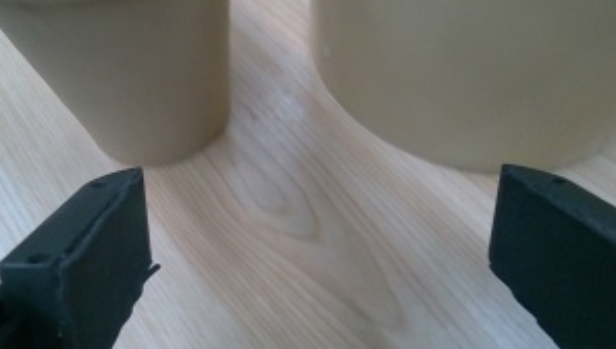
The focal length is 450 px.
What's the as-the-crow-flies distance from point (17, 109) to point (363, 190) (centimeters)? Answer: About 13.6 centimeters, straight-line.
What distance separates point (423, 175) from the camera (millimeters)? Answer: 164 millimeters.
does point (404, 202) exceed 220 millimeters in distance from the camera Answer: no
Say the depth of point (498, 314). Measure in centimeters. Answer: Close to 14.1 centimeters.
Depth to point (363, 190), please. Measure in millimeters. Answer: The camera is 160 millimeters from point (363, 190).
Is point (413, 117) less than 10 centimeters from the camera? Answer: no
